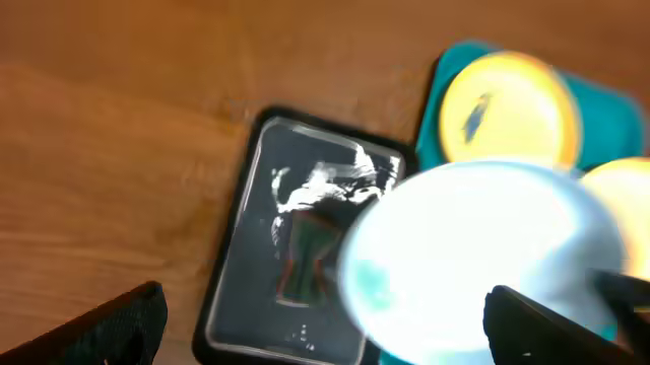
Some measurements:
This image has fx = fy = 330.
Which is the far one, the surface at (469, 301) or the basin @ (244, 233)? basin @ (244, 233)
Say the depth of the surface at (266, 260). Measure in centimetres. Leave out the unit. 35.9
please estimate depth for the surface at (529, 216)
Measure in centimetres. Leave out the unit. 20.7
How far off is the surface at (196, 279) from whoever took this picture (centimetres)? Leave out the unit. 35.4
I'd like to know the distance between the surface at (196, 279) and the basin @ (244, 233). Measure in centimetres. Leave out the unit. 7.1
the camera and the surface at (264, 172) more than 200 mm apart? Yes.
